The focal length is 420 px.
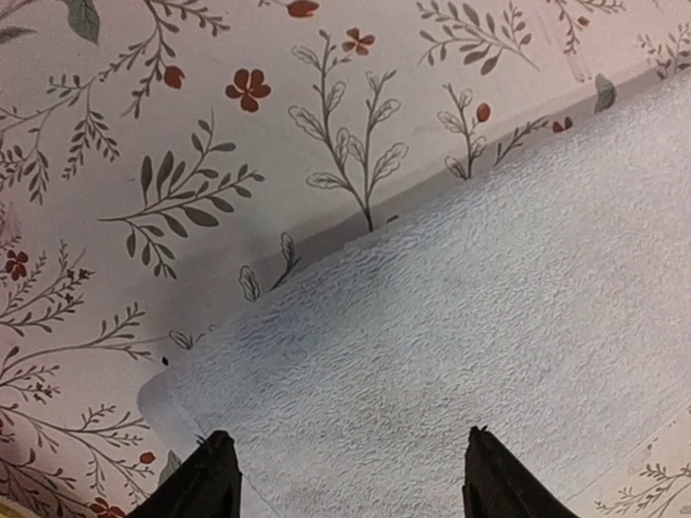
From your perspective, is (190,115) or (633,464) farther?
(633,464)

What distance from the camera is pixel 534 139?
15.1 cm

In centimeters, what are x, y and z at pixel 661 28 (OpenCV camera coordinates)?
(16.4, -11.8, 14.9)

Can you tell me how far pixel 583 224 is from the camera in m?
0.152

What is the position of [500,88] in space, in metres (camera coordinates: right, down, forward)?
(0.062, -0.068, 0.148)

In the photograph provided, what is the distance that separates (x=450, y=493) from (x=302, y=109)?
6.71 inches

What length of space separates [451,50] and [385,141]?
4.7 cm

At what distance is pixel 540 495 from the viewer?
63 mm

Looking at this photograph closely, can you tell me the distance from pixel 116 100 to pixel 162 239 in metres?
0.060

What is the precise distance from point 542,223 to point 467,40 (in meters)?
0.079

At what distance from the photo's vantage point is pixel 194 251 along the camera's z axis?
148 millimetres

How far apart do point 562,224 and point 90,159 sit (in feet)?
0.630

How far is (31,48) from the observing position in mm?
135

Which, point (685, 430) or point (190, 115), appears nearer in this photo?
point (190, 115)

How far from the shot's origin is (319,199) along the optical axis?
14.9cm

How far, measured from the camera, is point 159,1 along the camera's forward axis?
5.40 inches

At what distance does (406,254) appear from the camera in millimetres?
146

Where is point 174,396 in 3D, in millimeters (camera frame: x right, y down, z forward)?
(-67, 55, 148)

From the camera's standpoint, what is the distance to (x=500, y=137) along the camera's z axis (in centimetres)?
15.0

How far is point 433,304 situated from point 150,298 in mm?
108

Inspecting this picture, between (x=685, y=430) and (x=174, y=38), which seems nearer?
(x=174, y=38)
